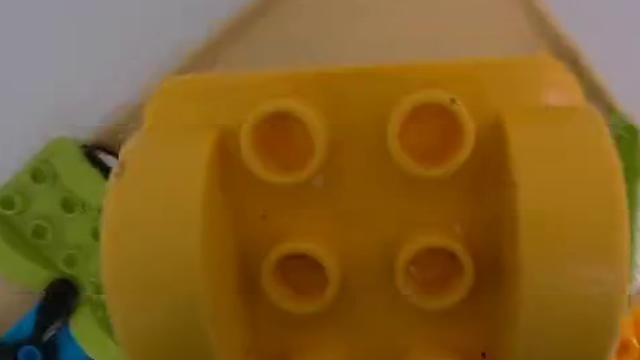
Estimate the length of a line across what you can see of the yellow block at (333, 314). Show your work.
Actual size ≈ 5.7 cm
Endpoints: (113, 317), (622, 312)
Size in pixels = √((622 - 113)² + (317 - 312)²) = 509 px
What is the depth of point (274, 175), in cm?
6.0
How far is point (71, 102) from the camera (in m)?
0.228
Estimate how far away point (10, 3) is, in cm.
22.4
